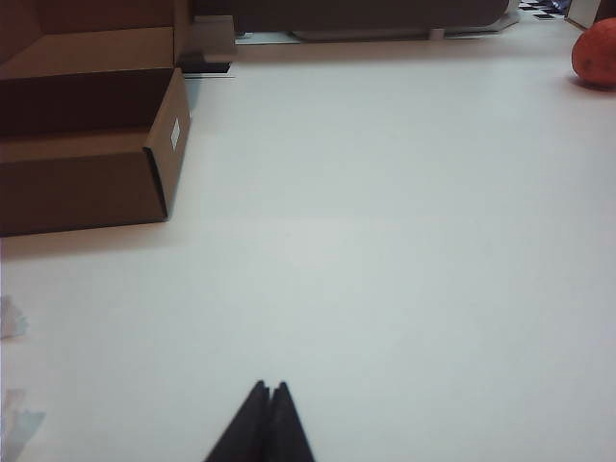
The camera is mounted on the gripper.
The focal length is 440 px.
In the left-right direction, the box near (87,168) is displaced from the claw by 152 mm left.
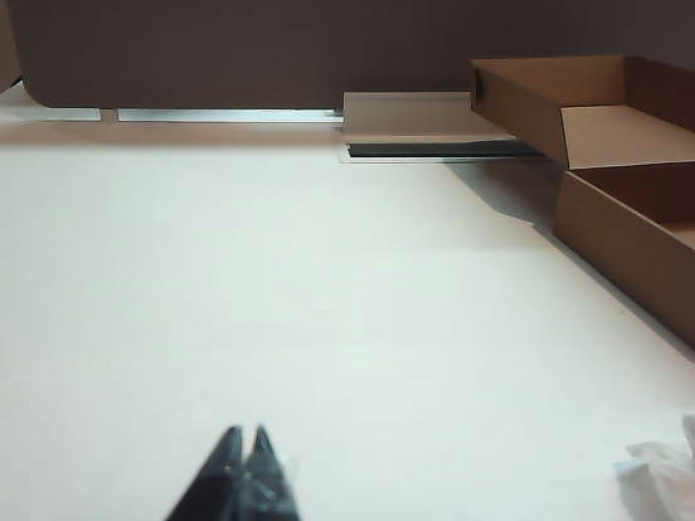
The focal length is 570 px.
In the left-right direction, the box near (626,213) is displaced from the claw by 242 mm right.
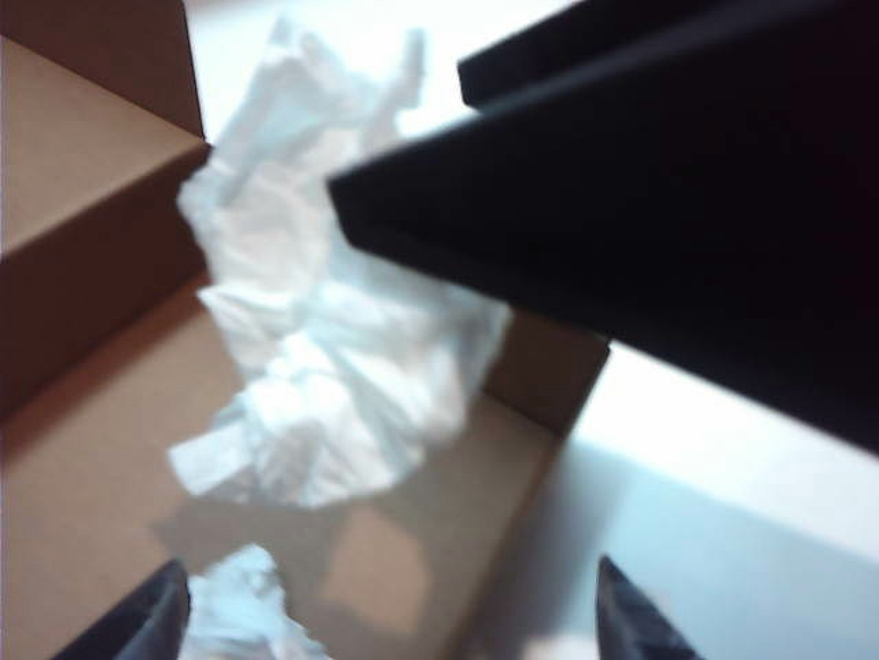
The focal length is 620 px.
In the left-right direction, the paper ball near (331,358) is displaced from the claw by 15 mm left.
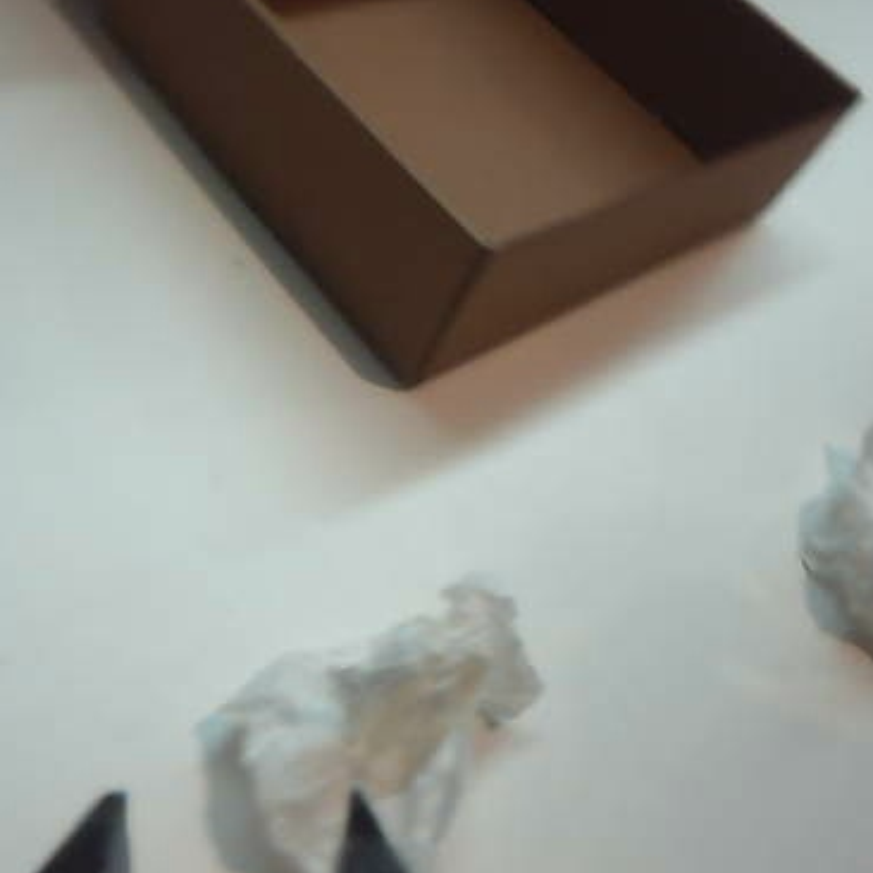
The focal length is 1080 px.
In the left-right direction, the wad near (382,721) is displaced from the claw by 17 mm right.
